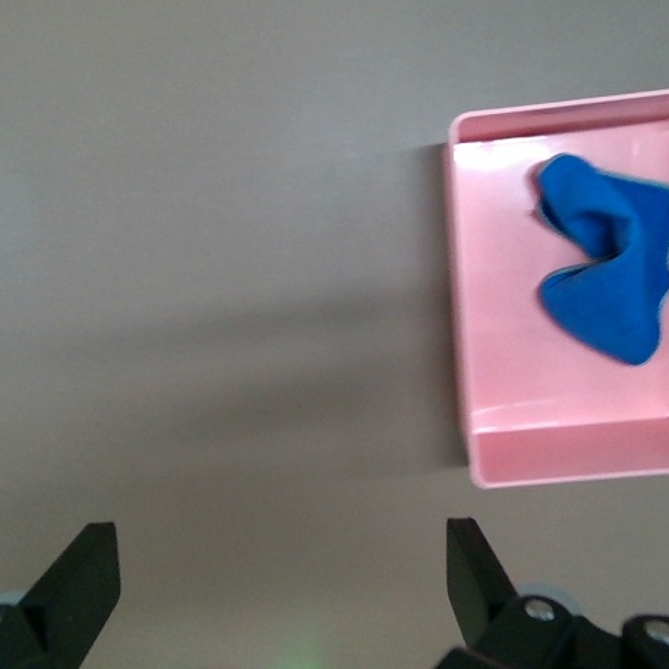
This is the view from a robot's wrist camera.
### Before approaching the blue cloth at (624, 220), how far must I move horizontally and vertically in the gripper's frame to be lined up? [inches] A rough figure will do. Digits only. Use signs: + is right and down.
(11, -4)

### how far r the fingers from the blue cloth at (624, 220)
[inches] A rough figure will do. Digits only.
17

